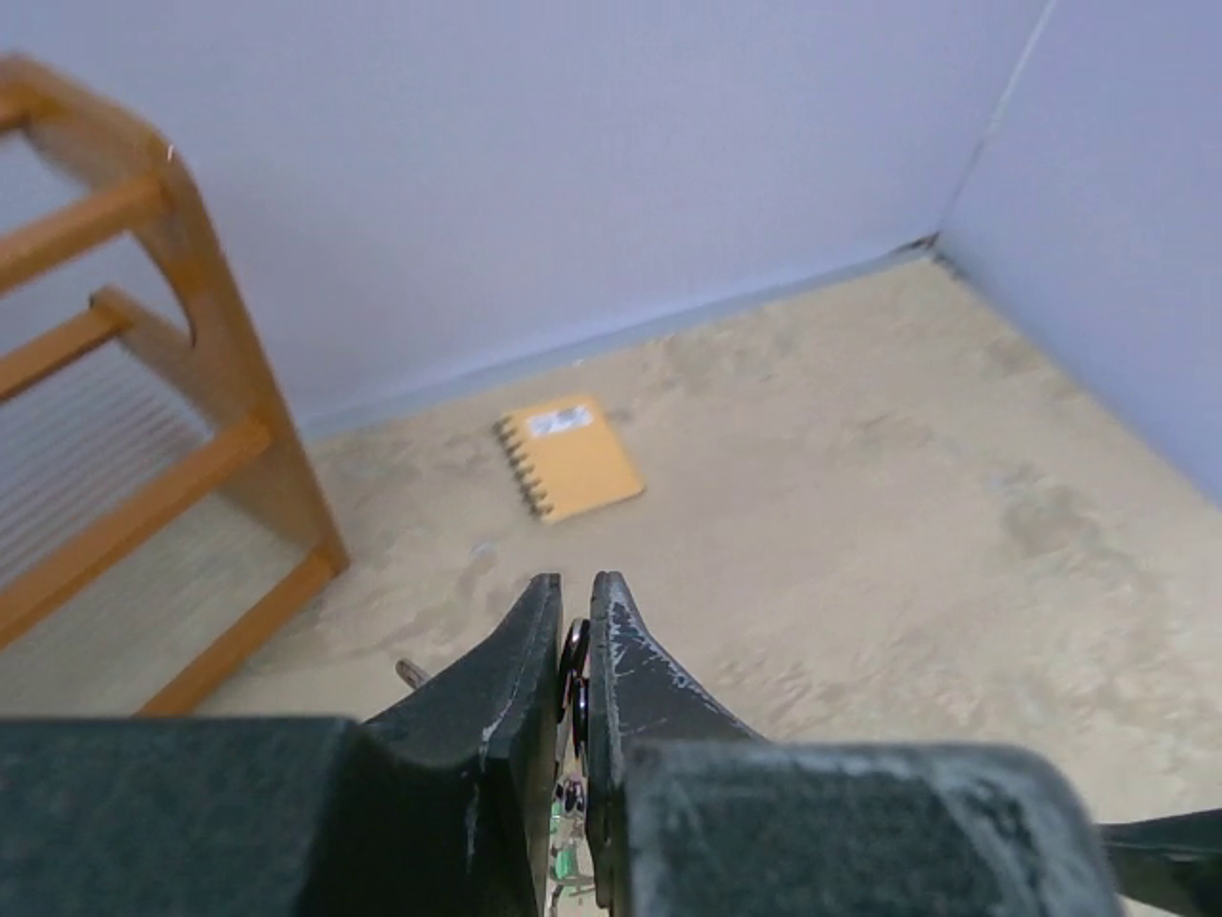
the notebook depth value: 557 mm
the notebook width, estimated: 82 mm
